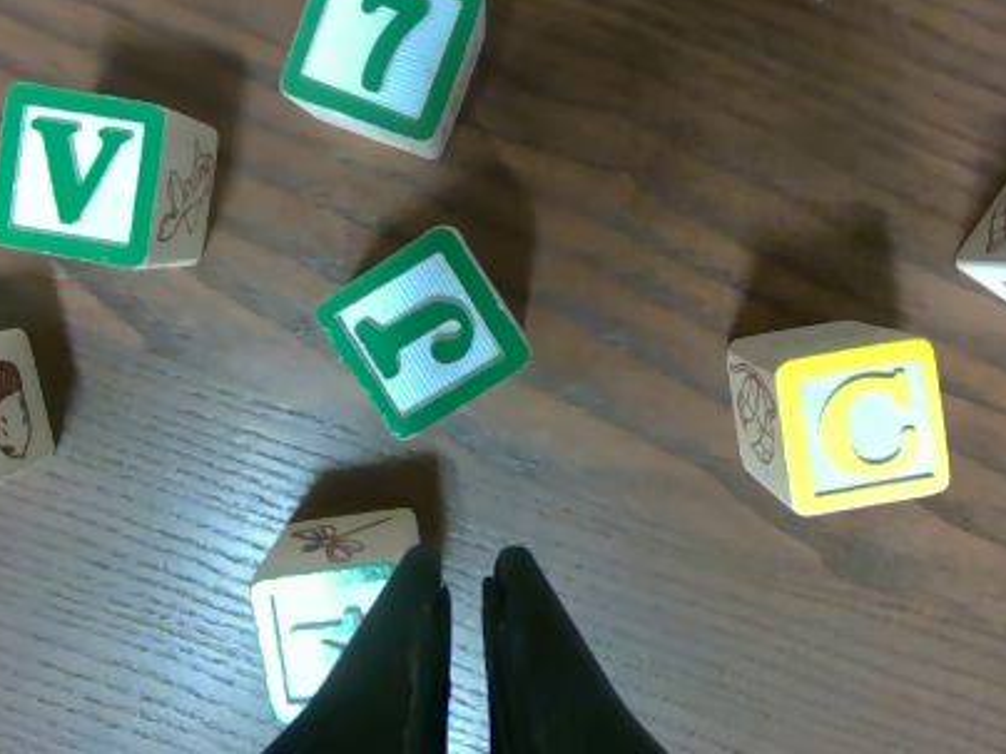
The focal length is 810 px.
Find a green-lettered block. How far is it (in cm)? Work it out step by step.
Location: (424, 332)
Endpoints: (379, 264), (469, 401)
Apparent span = √((469 - 379)² + (401 - 264)²) = 164 px
Real span ≈ 3.0 cm
Distance = focal length · real span / apparent span = 810 · 3.0 / 164 = 14.8 cm
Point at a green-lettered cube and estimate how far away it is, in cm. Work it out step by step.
Location: (382, 60)
Endpoints: (304, 17), (470, 78)
Apparent span = √((470 - 304)² + (78 - 17)²) = 177 px
Real span ≈ 3.2 cm
Distance = focal length · real span / apparent span = 810 · 3.2 / 177 = 14.6 cm
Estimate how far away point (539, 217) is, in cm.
17.7
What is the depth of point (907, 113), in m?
0.173
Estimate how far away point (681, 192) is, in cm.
17.6
